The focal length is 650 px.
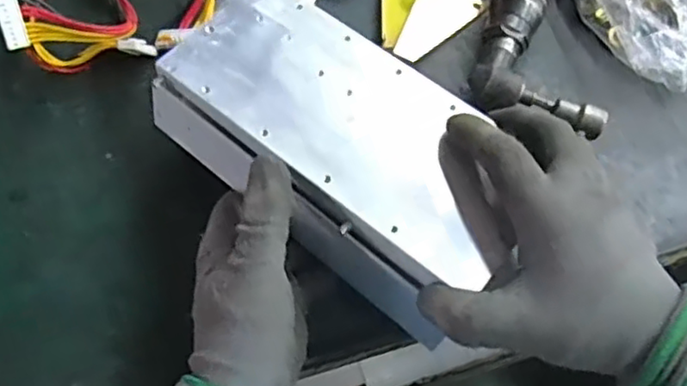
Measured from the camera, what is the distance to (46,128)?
1.537 feet

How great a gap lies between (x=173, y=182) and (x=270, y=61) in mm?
118

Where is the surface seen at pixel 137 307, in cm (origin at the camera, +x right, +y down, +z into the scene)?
(-12.9, 7.1, 41.4)

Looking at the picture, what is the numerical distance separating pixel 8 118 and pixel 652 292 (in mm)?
432

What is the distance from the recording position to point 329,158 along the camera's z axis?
0.364 metres

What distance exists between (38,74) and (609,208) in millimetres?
407

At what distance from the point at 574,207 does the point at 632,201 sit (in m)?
0.154

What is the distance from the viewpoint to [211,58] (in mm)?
389

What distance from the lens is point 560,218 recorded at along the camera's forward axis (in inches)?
12.38

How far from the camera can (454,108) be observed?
0.381 meters

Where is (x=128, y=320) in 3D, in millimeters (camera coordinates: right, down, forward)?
(-133, 79, 410)

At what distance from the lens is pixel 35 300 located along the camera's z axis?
0.416 metres

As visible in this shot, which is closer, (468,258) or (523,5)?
(468,258)

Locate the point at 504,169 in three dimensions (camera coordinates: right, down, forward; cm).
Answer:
(8.1, -1.2, 32.9)

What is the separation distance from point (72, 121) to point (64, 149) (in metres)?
0.024

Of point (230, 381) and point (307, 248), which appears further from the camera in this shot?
point (307, 248)

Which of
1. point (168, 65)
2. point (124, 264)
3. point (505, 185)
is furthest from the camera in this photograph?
point (124, 264)

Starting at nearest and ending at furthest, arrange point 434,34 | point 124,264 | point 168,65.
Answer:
point 168,65 → point 124,264 → point 434,34

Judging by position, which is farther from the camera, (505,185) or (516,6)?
(516,6)

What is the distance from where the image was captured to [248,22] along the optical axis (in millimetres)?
403

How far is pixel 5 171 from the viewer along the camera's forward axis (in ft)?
1.479

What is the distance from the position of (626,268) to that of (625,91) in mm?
212

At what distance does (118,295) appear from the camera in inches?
16.44
